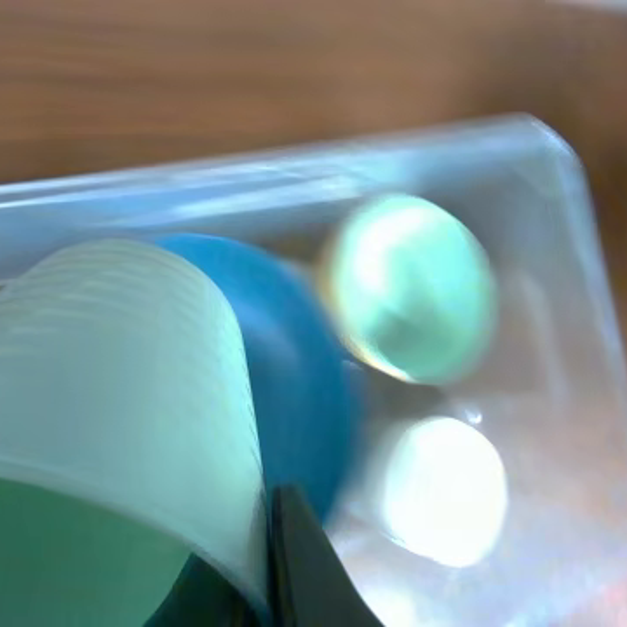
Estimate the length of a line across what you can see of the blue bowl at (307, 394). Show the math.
Actual size ≈ 16.3 cm
Opposite edges: (224, 238), (338, 490)
Size in pixels = sqrt((338 - 224)^2 + (490 - 238)^2) = 277 px
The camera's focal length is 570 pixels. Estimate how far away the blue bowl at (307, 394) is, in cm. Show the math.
Distance = focal length * actual size / size in pixels = 570 * 16.3 / 277 = 33.5 cm
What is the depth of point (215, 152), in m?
0.40
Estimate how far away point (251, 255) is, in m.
0.34
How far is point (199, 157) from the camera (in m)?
0.40
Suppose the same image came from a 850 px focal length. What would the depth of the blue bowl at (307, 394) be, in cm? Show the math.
Distance = focal length * actual size / size in pixels = 850 * 16.3 / 277 = 50.0 cm
